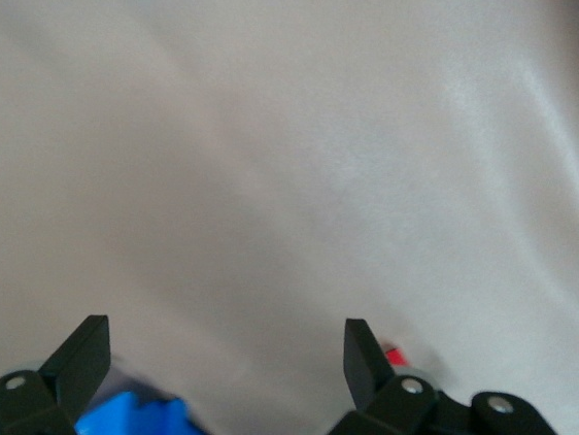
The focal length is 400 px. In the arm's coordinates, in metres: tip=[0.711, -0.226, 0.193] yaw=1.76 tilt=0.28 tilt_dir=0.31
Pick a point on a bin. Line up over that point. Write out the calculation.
Bin: pixel (136, 414)
Going straight down, the gripper lands at: (231, 187)
Gap right in the picture: about -0.098 m
Gap up in the picture: about -0.208 m
Picture right, in the arm's axes = (cos(yaw), sin(yaw)) = (cos(1.76), sin(1.76)) = (-0.188, 0.982)
Picture up, in the arm's axes = (-sin(yaw), cos(yaw)) = (-0.982, -0.188)
Move = gap right * picture right + gap up * picture up = -0.098 * (-0.188, 0.982) + (-0.208) * (-0.982, -0.188) = (0.223, -0.057) m
Target = tip + move = (0.711, -0.226) + (0.223, -0.057) = (0.934, -0.283) m
Length of the move = sqrt(0.223^2 + (-0.057)^2) = 0.230 m
Lined up to begin with (within 0.02 m)? 0.230 >= 0.02, so no
